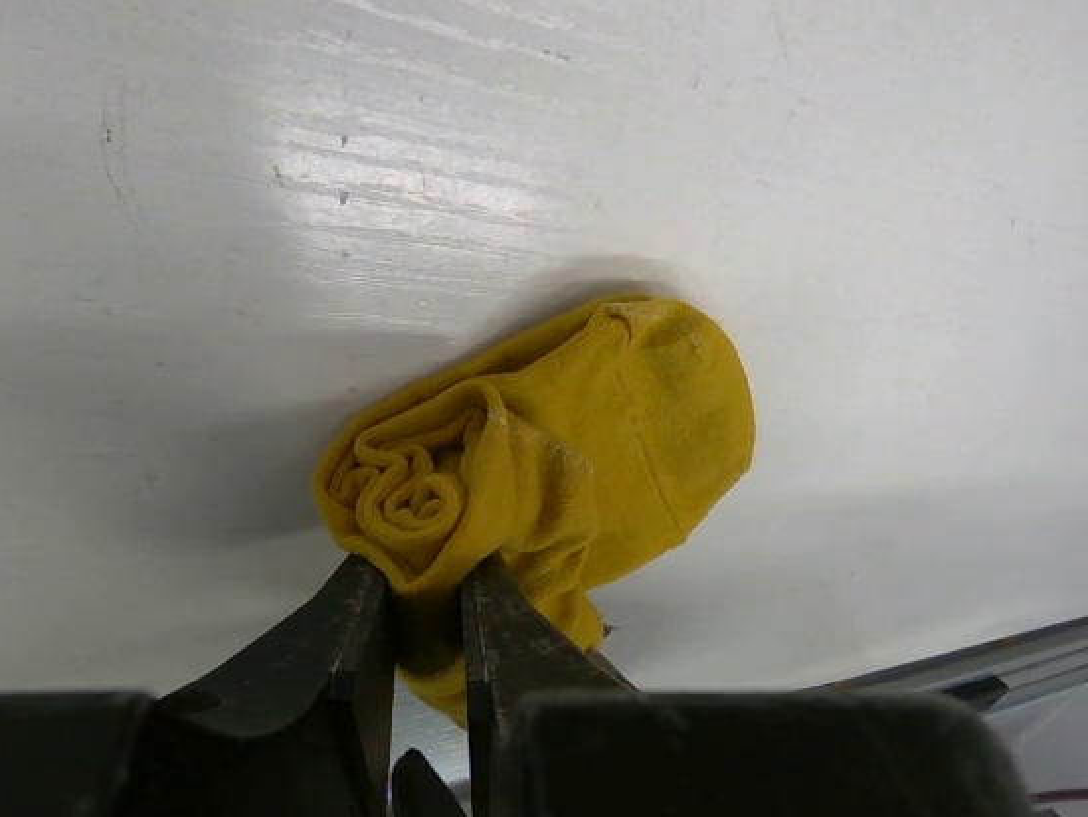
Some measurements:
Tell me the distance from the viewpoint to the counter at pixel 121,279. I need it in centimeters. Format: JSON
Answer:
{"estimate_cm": 10.7}
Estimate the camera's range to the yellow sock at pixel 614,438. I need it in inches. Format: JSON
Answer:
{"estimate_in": 6.1}
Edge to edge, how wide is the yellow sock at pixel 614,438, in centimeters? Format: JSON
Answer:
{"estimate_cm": 7.3}
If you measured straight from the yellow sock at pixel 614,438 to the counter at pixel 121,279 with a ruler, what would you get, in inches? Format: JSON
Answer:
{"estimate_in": 3.7}
